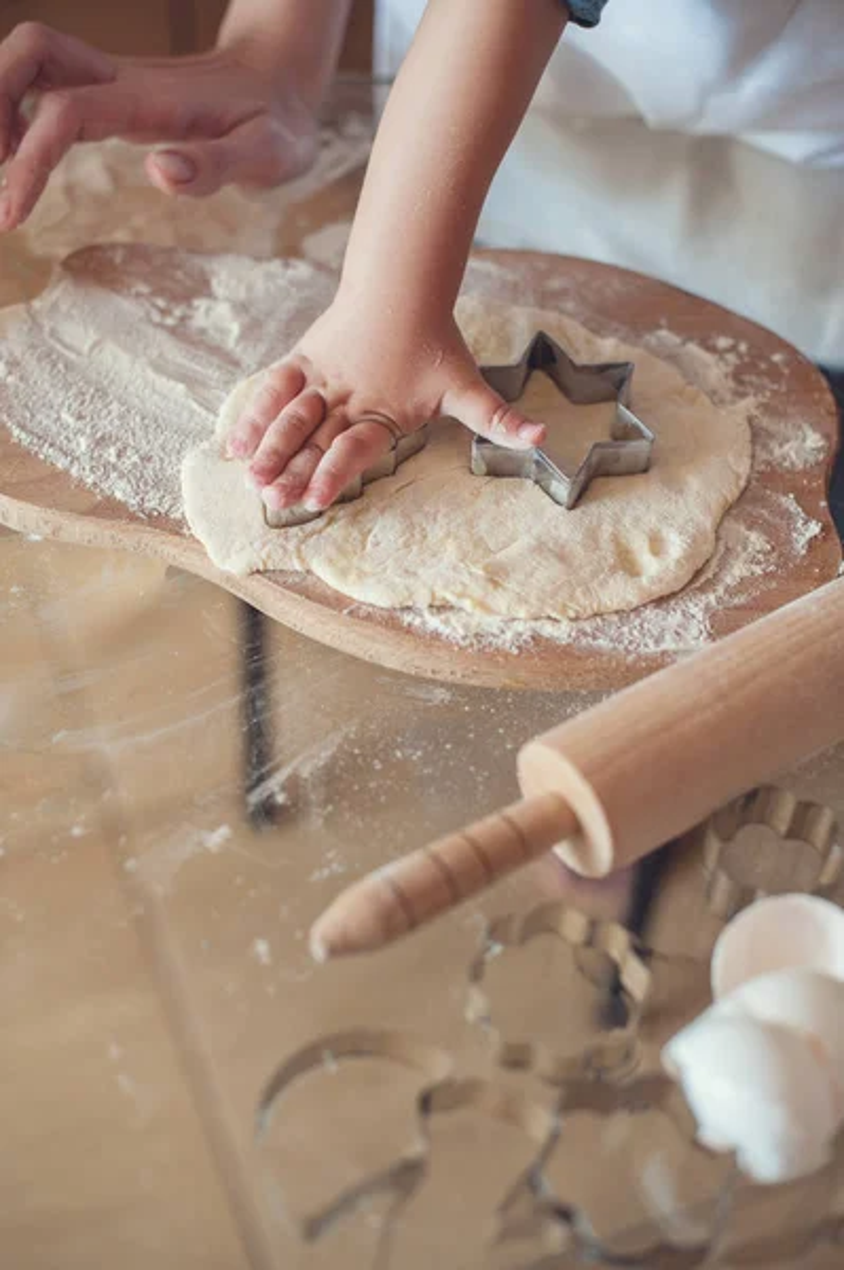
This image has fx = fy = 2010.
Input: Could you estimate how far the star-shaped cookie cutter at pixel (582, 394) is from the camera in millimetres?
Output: Its depth is about 907 millimeters.
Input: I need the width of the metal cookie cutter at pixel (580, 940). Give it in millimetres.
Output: Somewhere near 66 millimeters.
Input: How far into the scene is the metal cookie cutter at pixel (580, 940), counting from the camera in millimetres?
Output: Looks like 701 millimeters.
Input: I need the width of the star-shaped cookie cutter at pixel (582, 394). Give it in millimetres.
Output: 80 millimeters
